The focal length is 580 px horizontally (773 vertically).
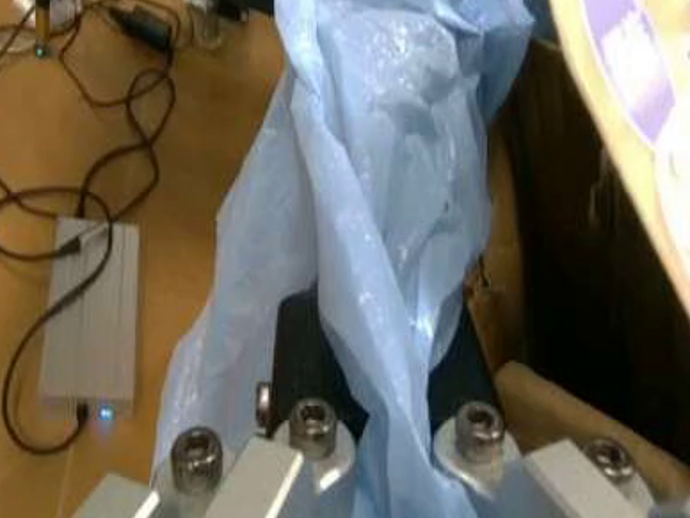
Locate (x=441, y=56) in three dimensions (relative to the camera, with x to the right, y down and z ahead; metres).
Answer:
(0.017, -0.027, 0.103)

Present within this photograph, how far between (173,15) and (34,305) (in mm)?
652

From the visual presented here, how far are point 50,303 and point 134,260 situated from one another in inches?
5.57

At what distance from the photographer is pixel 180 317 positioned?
3.204ft

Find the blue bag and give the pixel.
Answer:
[374,171]

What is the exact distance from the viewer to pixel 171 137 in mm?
1156

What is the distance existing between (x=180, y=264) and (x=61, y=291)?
0.212 m

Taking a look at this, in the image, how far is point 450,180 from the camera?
10.3cm

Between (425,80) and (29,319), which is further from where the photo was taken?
(29,319)

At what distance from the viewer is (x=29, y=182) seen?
3.246 ft

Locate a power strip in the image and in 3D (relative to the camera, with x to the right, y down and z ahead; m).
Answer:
[89,321], at (-0.397, 0.073, 0.874)

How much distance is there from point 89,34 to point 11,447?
2.298ft

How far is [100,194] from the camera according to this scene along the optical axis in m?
1.032

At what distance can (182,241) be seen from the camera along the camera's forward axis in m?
1.052

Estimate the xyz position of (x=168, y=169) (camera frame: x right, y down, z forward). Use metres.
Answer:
(-0.347, -0.130, 1.115)

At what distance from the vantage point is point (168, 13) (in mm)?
1320

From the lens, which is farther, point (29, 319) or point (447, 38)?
point (29, 319)

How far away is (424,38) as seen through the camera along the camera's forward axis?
0.103 metres
